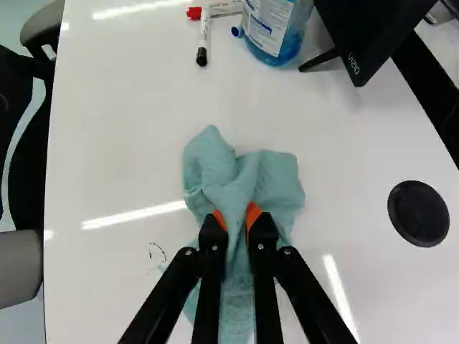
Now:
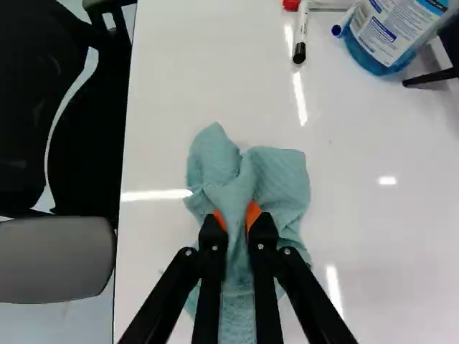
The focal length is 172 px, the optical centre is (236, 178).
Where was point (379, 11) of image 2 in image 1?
[253, 9]
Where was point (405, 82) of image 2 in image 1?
[300, 68]
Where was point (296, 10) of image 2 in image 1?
[199, 19]
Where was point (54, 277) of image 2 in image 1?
out of view
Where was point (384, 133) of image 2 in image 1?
[282, 116]
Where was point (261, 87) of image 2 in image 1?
[170, 91]
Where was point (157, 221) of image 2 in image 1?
[78, 226]
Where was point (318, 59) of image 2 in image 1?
[221, 60]
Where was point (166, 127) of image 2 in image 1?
[84, 140]
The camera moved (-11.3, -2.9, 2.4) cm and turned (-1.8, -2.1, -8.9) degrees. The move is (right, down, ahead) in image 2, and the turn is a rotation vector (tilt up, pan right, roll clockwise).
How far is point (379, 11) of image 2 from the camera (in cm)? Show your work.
Match in image 1: (253, 9)
Lens distortion: too large to triangulate
Estimated depth ≈ 20.7 cm
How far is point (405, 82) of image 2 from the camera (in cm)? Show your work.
Match in image 1: (300, 68)
Lens distortion: too large to triangulate
Estimated depth ≈ 25.6 cm
